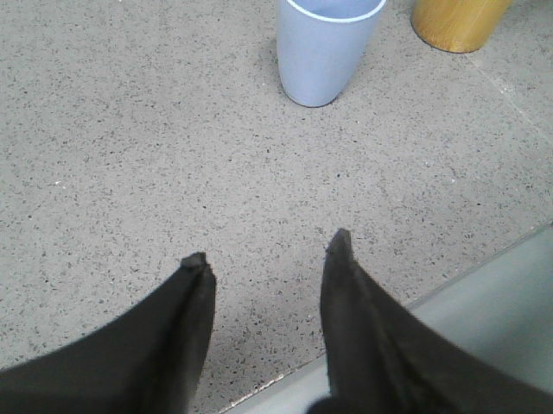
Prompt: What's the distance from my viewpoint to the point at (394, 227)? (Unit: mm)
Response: 330 millimeters

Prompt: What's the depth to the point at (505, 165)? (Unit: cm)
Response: 36.8 centimeters

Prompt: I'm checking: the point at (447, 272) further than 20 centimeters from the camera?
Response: yes

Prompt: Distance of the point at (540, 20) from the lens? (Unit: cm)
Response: 46.6 centimeters

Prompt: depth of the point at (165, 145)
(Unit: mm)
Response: 350 millimeters

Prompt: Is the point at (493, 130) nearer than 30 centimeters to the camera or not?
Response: no

